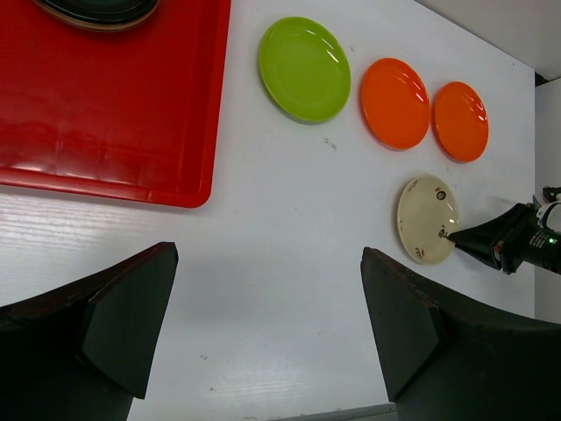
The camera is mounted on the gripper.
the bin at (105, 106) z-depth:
38 cm.
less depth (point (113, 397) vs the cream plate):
Point (113, 397).
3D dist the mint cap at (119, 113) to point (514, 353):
No mint cap in this image.
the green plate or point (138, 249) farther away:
The green plate.
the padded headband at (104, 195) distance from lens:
Not in this picture.
